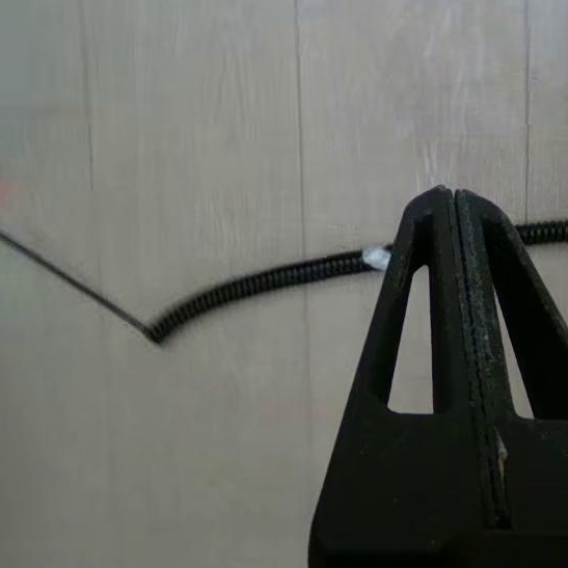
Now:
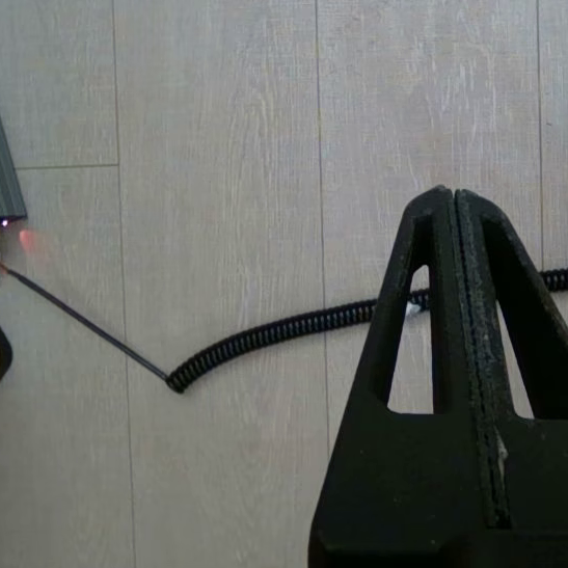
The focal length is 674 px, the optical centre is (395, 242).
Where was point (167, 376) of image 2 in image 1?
[145, 328]
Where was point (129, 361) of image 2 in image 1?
[105, 313]
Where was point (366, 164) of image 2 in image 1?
[347, 112]
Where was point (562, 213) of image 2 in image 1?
[547, 165]
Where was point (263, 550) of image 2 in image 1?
[245, 498]
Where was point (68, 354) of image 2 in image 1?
[42, 306]
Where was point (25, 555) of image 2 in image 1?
[7, 503]
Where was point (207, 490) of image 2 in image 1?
[188, 440]
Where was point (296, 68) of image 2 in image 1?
[273, 9]
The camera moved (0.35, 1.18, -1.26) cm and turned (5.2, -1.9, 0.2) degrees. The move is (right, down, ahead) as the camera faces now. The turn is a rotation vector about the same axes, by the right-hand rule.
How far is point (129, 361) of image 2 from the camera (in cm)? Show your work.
In image 1: (105, 313)
Lens distortion: small
With the camera's turn undone = (105, 313) rotated by (-5.2, 1.9, -0.2) degrees = (128, 375)
Parallax in y = 375 − 361 = 14 px
Pixels from centre = 375 − 242 = 133 px
Depth = (focal length × move down − pixels from centre × move ahead) ÷ parallax = (674 × 1.18 − 133 × (-1.26)) ÷ 14 = (795.32 − (-167.58)) ÷ 14 = 962.9 ÷ 14 = 68.8 cm
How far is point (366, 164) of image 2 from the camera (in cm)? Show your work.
In image 1: (347, 112)
Lens distortion: small
With the camera's turn undone = (347, 112) rotated by (-5.2, 1.9, -0.2) degrees = (370, 175)
Parallax in y = 175 − 164 = 11 px
Pixels from centre = 175 − 242 = -67 px
Depth = (focal length × move down − pixels from centre × move ahead) ÷ parallax = (674 × 1.18 − (-67) × (-1.26)) ÷ 11 = (795.32 − 84.42) ÷ 11 = 710.9 ÷ 11 = 64.6 cm
